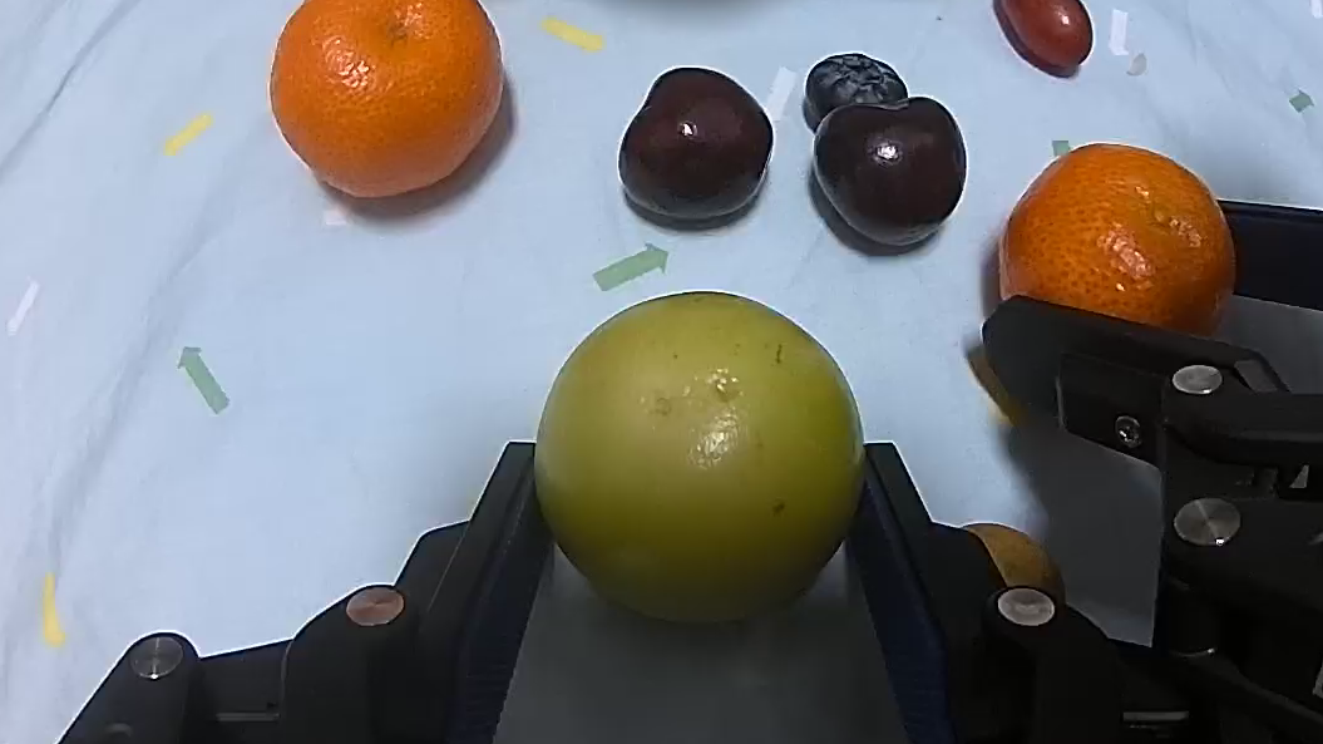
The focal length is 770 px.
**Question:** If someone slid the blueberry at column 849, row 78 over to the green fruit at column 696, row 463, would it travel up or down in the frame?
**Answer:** down

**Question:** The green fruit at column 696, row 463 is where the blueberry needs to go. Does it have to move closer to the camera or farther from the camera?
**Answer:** closer

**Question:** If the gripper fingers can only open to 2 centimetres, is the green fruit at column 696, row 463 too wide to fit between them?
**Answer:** yes

